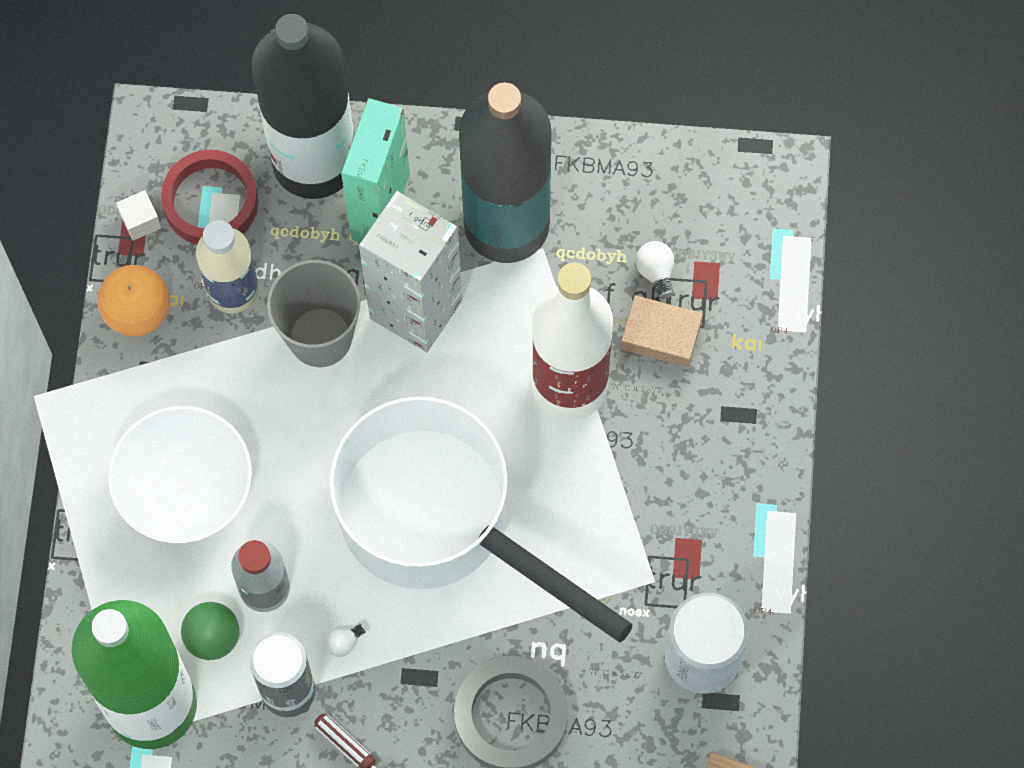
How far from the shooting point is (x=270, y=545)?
2857 millimetres

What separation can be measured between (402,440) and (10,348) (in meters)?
0.909

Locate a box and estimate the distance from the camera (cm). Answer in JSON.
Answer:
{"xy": [375, 165], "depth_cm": 288.5}

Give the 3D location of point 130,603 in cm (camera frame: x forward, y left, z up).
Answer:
(268.0, 34.2, -19.7)

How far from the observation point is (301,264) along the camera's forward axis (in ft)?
9.635

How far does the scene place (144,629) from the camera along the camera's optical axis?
8.686 feet

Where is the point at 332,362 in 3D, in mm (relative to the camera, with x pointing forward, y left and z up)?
(2996, 180, 22)

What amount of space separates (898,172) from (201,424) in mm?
1435

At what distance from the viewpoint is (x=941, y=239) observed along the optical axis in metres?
4.046

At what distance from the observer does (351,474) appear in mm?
2966

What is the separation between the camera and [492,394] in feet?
9.830

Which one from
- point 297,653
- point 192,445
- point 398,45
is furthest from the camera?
point 398,45

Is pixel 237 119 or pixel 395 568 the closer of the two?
pixel 395 568

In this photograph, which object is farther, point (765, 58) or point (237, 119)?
point (765, 58)

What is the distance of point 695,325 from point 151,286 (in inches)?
21.40

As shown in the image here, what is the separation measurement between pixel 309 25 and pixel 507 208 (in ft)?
0.853

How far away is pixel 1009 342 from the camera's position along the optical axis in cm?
399.8

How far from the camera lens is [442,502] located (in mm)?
2956
